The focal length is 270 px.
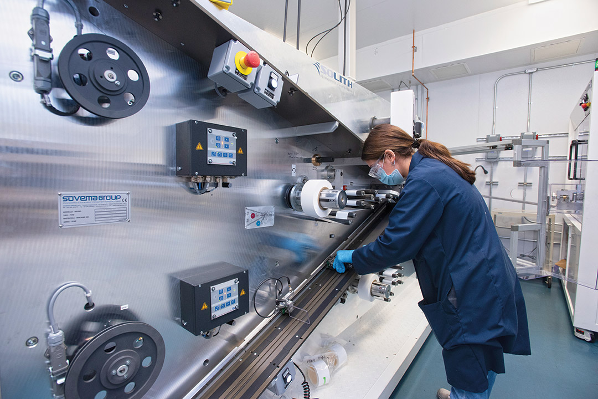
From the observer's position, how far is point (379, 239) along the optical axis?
1.11 metres

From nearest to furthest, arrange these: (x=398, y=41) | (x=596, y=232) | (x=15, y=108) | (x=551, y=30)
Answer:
1. (x=15, y=108)
2. (x=596, y=232)
3. (x=551, y=30)
4. (x=398, y=41)

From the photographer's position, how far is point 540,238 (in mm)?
2066

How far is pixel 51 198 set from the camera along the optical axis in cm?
67

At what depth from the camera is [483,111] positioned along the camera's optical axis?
3.67 metres

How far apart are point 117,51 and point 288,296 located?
3.58 ft

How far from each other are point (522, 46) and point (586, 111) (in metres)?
1.05

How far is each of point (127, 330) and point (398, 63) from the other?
394 centimetres

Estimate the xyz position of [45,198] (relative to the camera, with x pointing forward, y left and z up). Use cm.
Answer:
(66, 61, 0)

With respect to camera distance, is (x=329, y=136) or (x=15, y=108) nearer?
(x=15, y=108)

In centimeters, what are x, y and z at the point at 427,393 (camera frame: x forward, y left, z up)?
(153, -72, -109)

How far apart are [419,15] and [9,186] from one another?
12.3 feet

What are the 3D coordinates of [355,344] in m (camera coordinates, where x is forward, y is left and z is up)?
(1.68, -0.35, -0.89)

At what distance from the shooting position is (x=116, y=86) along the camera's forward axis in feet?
2.31

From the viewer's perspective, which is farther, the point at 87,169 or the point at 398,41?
the point at 398,41

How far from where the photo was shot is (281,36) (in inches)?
146

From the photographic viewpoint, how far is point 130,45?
784mm

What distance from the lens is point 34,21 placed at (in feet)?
2.01

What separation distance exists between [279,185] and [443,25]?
10.9ft

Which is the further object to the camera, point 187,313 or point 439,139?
point 439,139

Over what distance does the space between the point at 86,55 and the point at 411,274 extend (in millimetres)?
2775

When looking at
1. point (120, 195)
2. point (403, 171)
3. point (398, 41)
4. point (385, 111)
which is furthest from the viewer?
point (398, 41)

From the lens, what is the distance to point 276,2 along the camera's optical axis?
2.82 metres
